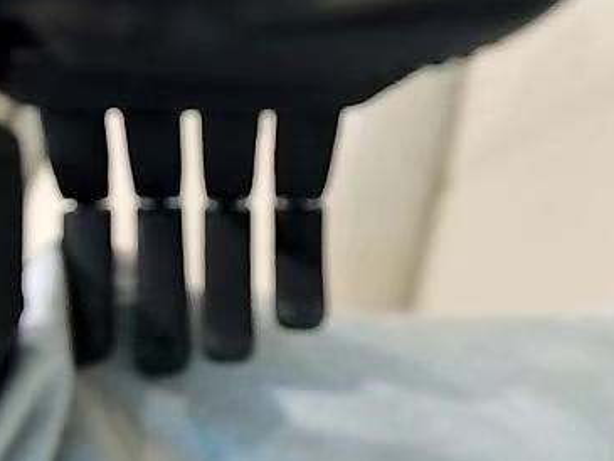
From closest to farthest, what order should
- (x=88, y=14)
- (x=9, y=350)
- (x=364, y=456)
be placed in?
(x=88, y=14) → (x=9, y=350) → (x=364, y=456)

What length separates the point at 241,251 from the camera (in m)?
0.114

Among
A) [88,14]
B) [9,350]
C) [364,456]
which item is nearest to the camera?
[88,14]

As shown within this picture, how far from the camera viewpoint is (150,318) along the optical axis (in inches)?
4.17

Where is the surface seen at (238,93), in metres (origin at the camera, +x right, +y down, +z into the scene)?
(-0.010, -0.020, 0.074)

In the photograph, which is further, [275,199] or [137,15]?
[275,199]

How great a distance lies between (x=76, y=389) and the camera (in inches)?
3.84

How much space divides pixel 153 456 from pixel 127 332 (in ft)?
0.085

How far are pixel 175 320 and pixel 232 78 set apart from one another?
0.060 metres

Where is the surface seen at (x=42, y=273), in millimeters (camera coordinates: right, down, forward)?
(-53, 9, 96)

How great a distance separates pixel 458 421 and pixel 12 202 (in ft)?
0.351

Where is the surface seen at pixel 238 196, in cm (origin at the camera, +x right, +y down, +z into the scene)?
(-1.6, -0.8, 11.5)

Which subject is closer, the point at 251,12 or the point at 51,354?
the point at 251,12

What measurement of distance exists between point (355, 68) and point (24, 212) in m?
0.051

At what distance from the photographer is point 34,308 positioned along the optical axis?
0.086 metres

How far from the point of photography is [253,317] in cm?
11.3

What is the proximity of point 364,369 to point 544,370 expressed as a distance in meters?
0.046

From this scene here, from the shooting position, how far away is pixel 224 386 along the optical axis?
114mm

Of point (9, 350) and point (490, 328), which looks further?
point (490, 328)

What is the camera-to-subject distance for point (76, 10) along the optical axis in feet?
0.162

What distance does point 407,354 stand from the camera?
13.1 centimetres

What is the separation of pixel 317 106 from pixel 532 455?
0.095 meters

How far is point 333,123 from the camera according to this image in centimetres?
10.3
